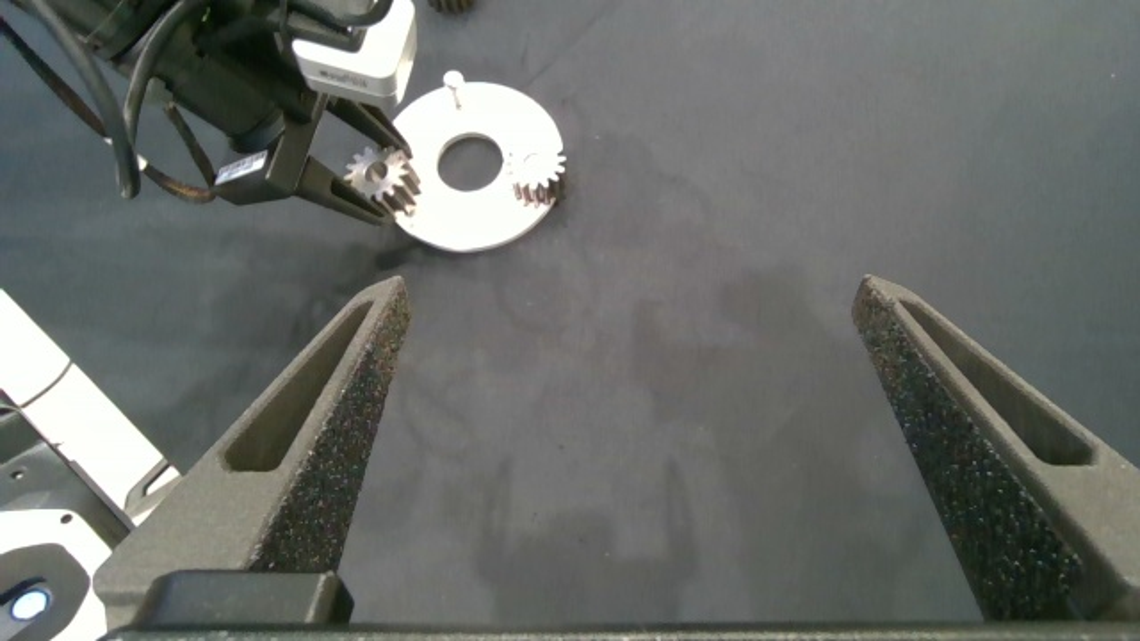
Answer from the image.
Can the hand, opened 23 mm, get around the gear seen at (x=382, y=177)? Format: JSON
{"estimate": false}
distance camera the gear seen at (x=382, y=177)
Measure in millimetres. Format: JSON
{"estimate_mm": 389}
